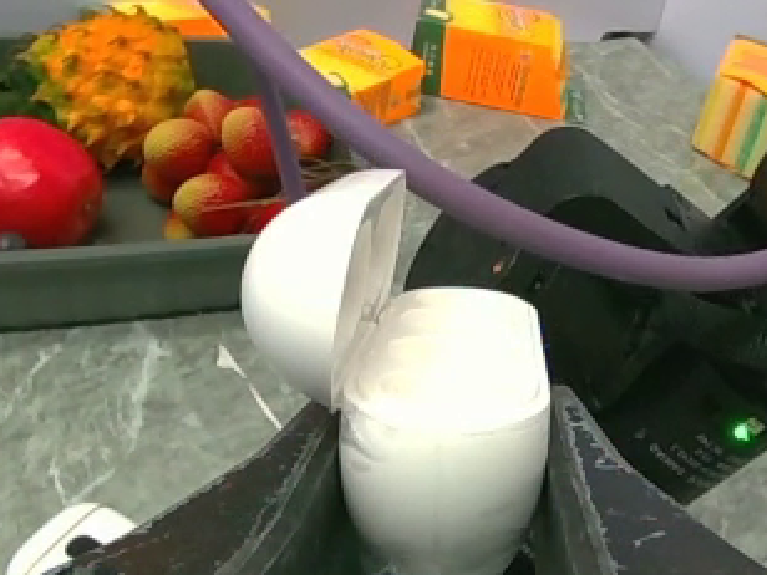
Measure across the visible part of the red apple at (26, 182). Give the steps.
Real span ~ 6.5 cm
Edge pixels: (18, 232), (36, 121)
Span in pixels = sqrt((36 - 18)**2 + (232 - 121)**2) = 112 px
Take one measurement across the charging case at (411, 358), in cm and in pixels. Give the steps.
Real span ~ 4.8 cm
Edge pixels: (319, 189), (517, 552)
Span in pixels = sqrt((517 - 319)**2 + (552 - 189)**2) = 413 px
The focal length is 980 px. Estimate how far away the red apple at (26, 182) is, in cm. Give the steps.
Depth = focal length * real span / span in pixels = 980 * 6.5 / 112 = 56.9 cm
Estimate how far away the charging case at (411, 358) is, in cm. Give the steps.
Depth = focal length * real span / span in pixels = 980 * 4.8 / 413 = 11.4 cm
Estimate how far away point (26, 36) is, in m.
0.65
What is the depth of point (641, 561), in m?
0.08
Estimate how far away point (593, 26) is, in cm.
103.9
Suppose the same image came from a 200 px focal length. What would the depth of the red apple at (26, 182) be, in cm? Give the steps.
Depth = focal length * real span / span in pixels = 200 * 6.5 / 112 = 11.6 cm
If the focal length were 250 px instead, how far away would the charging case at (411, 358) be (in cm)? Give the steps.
Depth = focal length * real span / span in pixels = 250 * 4.8 / 413 = 2.9 cm
